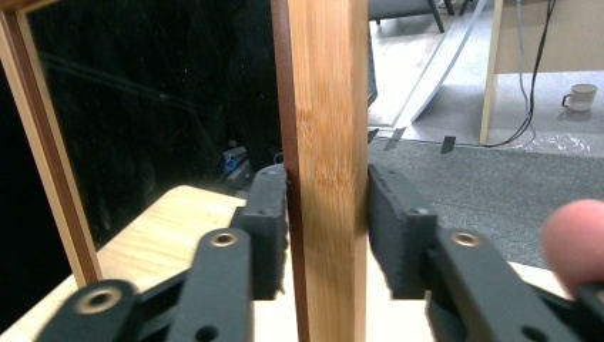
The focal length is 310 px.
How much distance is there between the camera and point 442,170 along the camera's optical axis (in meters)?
1.314

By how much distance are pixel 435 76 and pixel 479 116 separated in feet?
1.927

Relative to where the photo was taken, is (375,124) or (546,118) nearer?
(546,118)

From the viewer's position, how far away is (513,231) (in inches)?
39.19

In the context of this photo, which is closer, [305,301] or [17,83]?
[305,301]

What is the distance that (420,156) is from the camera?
142.5 centimetres

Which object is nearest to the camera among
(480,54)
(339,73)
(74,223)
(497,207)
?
(339,73)

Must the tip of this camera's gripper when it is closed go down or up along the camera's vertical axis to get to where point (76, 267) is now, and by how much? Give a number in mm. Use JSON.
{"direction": "down", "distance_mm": 64}

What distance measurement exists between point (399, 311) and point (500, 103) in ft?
5.472

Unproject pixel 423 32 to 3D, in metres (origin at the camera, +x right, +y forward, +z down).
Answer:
(1.092, 2.749, -1.237)

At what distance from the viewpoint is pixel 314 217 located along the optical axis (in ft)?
0.285

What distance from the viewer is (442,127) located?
1.555 m

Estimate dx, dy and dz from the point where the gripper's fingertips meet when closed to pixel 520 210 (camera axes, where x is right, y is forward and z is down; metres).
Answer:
(0.744, 0.943, 0.129)

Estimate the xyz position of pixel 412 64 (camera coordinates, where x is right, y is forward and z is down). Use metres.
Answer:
(0.809, 2.250, -0.772)

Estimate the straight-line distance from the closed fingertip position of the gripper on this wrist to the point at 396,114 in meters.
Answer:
1.770

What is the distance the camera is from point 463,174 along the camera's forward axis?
126.0 centimetres

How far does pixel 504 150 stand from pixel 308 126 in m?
1.501

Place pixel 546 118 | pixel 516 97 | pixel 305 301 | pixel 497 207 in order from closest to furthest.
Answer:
pixel 305 301 < pixel 497 207 < pixel 546 118 < pixel 516 97

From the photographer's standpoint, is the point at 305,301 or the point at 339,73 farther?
the point at 305,301

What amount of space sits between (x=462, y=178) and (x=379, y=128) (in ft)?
1.856

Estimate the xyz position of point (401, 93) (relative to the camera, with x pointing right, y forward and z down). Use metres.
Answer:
(0.631, 1.960, -0.490)

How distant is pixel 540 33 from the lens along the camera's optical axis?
1.014 metres

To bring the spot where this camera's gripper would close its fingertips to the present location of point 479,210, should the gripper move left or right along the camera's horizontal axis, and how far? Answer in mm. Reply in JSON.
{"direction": "right", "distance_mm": 625}

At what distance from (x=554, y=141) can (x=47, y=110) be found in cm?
162.1

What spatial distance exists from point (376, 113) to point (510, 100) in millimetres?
673

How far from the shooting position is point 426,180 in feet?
4.239

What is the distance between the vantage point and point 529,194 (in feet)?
3.597
